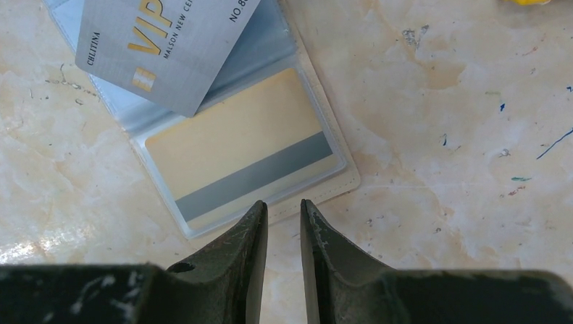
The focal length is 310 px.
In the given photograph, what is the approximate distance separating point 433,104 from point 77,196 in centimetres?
20.2

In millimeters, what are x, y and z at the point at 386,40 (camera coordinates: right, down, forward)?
(50, -61, 154)

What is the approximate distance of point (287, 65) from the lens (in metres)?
0.16

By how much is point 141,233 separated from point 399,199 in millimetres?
151

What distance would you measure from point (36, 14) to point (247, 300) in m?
0.17

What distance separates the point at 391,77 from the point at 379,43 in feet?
0.06

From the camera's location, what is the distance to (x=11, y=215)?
18.1cm

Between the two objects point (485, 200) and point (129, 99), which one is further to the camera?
point (485, 200)

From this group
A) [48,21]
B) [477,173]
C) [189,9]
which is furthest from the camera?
[477,173]

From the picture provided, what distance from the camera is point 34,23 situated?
0.15m

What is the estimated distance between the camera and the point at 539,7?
0.493 feet

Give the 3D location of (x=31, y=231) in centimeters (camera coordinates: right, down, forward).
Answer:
(-14.9, 4.1, 18.4)

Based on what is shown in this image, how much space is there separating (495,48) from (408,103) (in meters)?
0.05

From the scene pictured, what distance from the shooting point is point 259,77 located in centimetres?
15.3

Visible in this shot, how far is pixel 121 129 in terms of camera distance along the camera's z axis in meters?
0.17

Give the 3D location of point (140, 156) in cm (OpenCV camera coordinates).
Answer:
(-7.8, -0.3, 16.9)

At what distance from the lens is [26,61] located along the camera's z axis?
0.16m

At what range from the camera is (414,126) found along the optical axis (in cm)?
16.6

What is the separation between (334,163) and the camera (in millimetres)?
171

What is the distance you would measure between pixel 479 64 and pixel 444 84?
20mm

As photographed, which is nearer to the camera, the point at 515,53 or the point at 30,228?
the point at 515,53

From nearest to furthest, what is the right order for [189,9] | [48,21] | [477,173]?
1. [189,9]
2. [48,21]
3. [477,173]

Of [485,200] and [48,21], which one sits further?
[485,200]
